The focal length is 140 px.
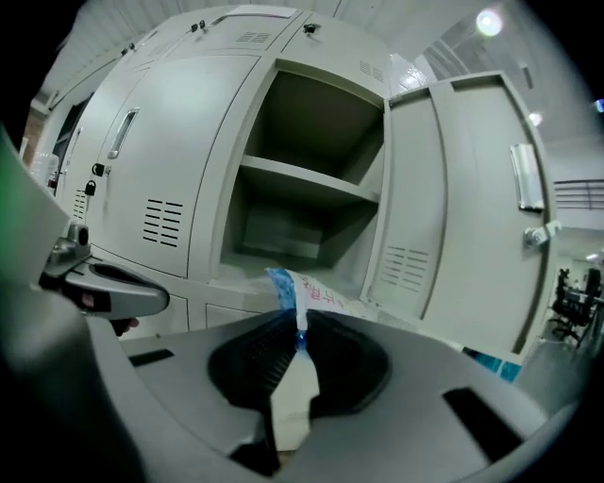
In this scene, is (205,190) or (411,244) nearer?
(205,190)

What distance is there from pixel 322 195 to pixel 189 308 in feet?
1.099

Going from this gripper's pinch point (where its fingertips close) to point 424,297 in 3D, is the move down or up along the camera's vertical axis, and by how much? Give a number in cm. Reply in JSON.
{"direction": "down", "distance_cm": 2.4}

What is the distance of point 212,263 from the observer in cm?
17.9

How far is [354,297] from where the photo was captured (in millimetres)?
232

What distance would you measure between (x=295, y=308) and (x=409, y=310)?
0.173 metres

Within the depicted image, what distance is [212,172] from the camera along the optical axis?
15.8 cm

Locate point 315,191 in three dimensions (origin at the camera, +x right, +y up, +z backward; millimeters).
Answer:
(30, 109, -305)

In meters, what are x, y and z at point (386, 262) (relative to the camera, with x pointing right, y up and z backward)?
(0.137, -0.035, -0.210)

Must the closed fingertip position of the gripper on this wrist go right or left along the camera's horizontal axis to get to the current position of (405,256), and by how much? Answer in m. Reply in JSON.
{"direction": "right", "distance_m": 0.161}

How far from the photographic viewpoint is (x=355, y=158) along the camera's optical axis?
41.3cm

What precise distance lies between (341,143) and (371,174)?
0.682ft

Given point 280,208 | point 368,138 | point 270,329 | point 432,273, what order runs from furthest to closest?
1. point 280,208
2. point 368,138
3. point 432,273
4. point 270,329

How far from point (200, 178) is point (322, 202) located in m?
0.317

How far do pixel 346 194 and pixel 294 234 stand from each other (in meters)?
0.357

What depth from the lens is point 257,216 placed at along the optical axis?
56.9cm

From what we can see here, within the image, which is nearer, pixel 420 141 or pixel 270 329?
pixel 270 329

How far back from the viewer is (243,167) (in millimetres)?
226

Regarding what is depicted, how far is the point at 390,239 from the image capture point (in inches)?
8.26

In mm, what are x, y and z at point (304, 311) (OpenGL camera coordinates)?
(2, -55, -104)

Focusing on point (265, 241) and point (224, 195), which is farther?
point (265, 241)

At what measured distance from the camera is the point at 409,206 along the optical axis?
0.187m

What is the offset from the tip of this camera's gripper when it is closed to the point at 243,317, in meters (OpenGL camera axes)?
(-0.076, -0.057, -0.075)

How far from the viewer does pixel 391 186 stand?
21.5cm

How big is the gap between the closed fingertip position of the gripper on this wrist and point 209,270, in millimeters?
136

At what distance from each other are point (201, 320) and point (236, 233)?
293 millimetres

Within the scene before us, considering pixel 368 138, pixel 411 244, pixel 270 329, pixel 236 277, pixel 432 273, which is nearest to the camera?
pixel 270 329
